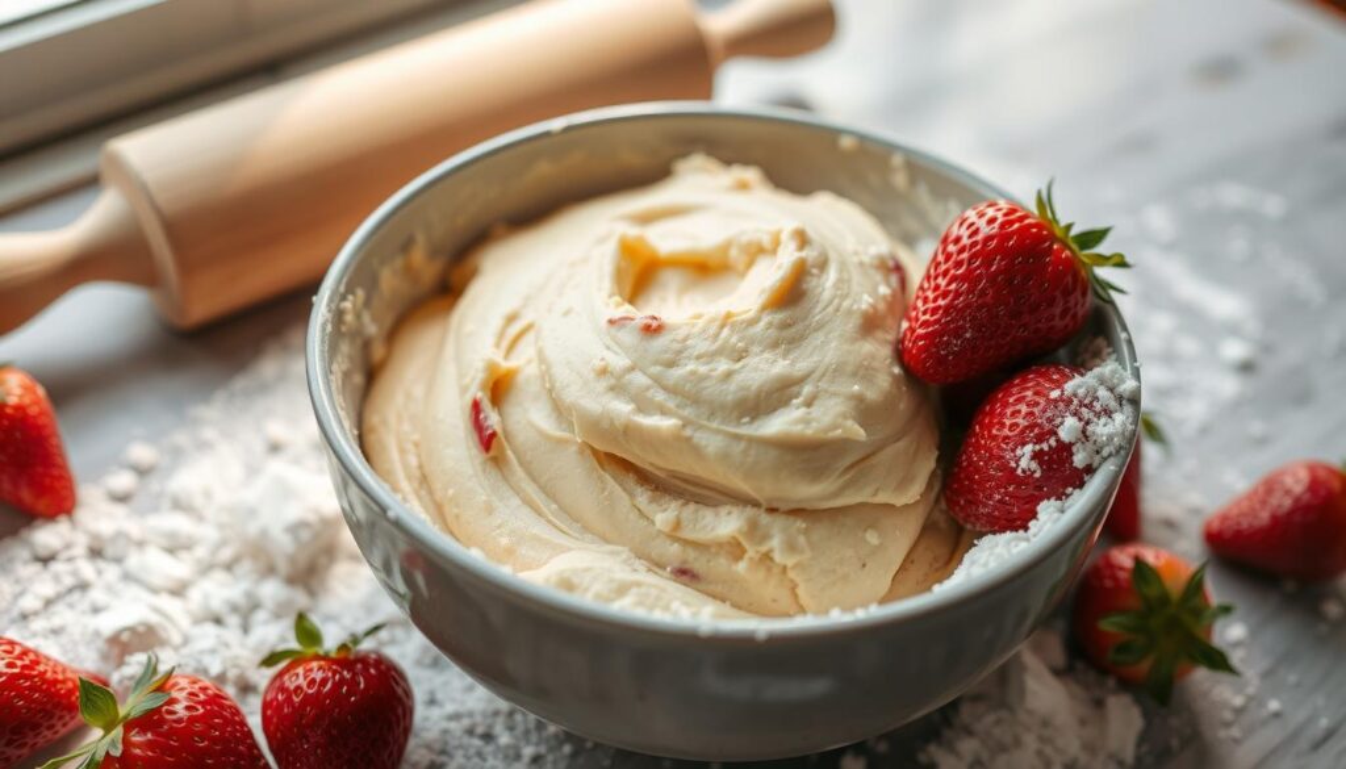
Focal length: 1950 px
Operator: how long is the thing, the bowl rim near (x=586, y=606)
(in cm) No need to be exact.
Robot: 15
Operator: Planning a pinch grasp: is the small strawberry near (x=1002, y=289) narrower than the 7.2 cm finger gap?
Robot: yes
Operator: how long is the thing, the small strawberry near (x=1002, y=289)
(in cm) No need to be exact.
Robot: 5
